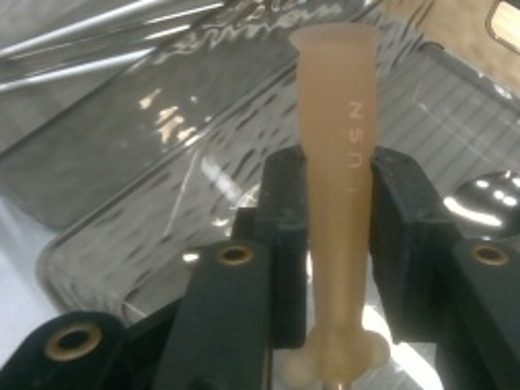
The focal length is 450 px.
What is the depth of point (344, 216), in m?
0.09
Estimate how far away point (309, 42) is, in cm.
8.9
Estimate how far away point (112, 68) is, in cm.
29.3
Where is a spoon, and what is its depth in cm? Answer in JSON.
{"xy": [496, 204], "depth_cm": 22.0}
